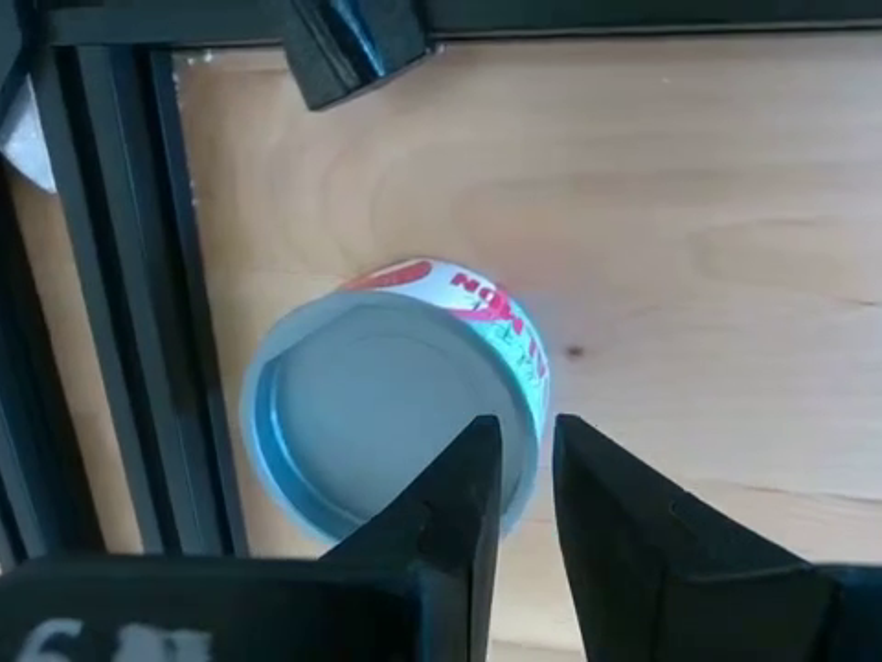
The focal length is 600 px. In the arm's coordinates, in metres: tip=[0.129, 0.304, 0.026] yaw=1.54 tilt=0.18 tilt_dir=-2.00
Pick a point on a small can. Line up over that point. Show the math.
Small can: at (408, 355)
Spot straight below the gripper: (526, 425)
Error right in the image ≈ -0.023 m
Error up in the image ≈ 0.011 m
Image right, in the arm's axes = (cos(yaw), sin(yaw)) = (cos(1.54), sin(1.54)) = (0.031, 1.000)
Image up, in the arm's axes = (-sin(yaw), cos(yaw)) = (-1.000, 0.031)
Move = error right · image right + error up · image up = -0.023 · (0.031, 1.000) + 0.011 · (-1.000, 0.031) = (-0.012, -0.023) m
Goal = tip + move = (0.129, 0.304) + (-0.012, -0.023) = (0.117, 0.281) m
Distance to move = √((-0.012)² + (-0.023)²) = 0.026 m
Already lined up (within 0.02 m)? 0.026 ≥ 0.02, so no
